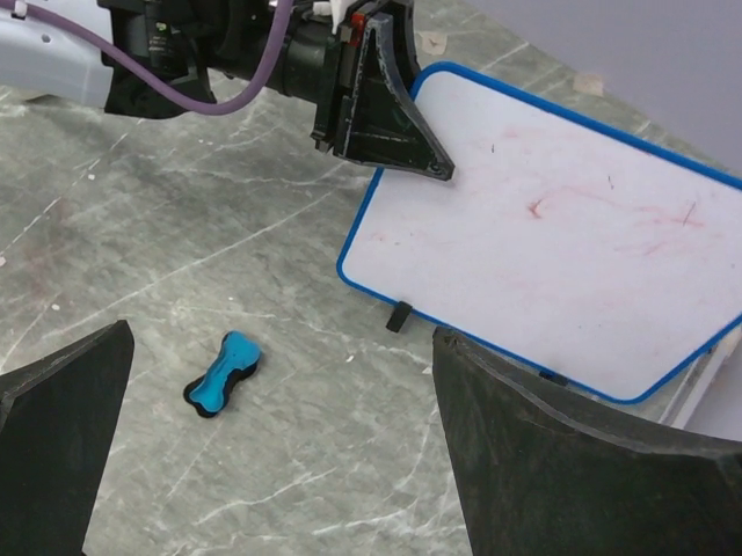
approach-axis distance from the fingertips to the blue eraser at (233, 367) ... 15cm
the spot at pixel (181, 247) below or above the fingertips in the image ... Above
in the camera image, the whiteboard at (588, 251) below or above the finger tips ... Above
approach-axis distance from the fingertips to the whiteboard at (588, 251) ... 18cm
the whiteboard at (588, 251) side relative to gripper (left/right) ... Right
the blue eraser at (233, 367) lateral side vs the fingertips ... Left
